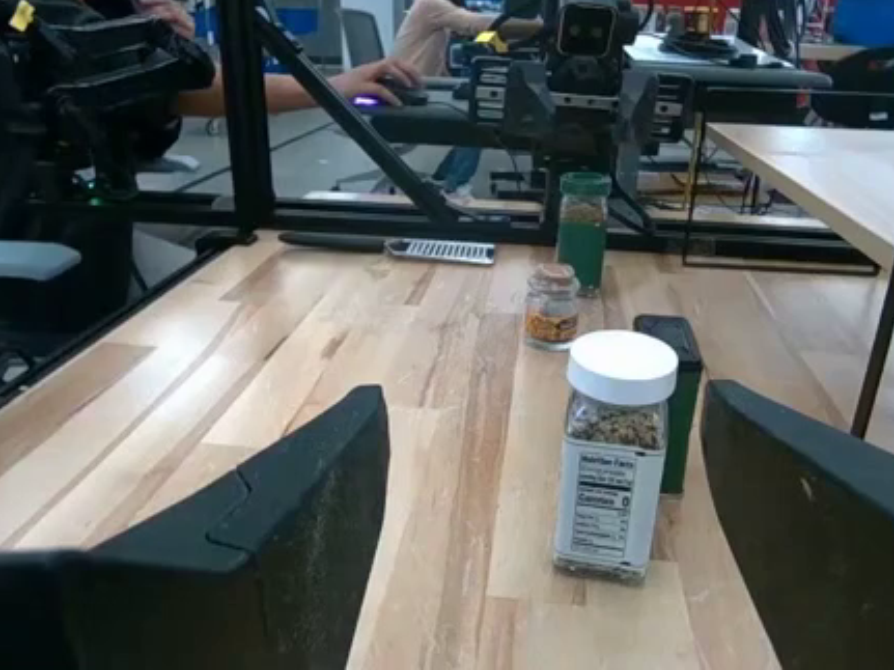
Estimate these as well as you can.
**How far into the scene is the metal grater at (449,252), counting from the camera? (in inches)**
about 28.4 in

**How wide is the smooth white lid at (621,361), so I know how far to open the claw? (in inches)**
about 1.7 in

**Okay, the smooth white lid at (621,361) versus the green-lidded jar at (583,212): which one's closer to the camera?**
the smooth white lid

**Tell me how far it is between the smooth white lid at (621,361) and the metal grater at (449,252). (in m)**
about 0.464 m

